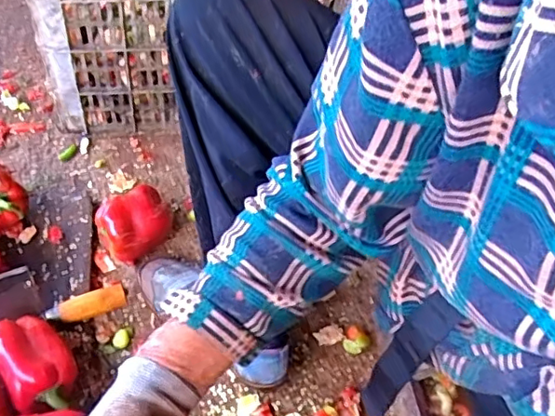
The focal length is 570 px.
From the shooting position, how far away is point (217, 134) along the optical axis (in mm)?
548

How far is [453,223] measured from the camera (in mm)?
333

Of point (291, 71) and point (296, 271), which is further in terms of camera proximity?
point (291, 71)

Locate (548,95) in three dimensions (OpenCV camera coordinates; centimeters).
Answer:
(8.0, -3.4, 18.0)

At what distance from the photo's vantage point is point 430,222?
34.3cm

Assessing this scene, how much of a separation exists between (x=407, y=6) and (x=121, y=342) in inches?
23.59

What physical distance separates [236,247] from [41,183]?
1.906 feet

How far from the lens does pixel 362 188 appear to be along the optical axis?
0.336 meters

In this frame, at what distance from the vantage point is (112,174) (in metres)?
0.908

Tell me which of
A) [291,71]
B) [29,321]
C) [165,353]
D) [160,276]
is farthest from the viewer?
[160,276]

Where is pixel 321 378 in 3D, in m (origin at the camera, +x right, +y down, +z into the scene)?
(0.052, 0.212, 0.729)

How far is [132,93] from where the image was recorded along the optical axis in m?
0.902

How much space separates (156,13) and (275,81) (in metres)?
0.391

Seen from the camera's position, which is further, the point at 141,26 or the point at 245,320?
the point at 141,26

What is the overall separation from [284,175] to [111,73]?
560 millimetres

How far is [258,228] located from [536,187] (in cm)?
20.8

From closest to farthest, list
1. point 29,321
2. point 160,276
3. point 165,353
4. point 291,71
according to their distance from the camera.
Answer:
point 165,353 → point 291,71 → point 29,321 → point 160,276

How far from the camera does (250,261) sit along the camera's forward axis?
0.410 metres

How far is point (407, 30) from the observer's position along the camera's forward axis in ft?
0.827

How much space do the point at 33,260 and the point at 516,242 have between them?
67.3 centimetres

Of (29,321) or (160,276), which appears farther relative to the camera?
(160,276)

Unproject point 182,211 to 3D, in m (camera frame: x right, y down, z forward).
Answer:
(-0.150, 0.006, 0.874)

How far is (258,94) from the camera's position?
1.667 feet
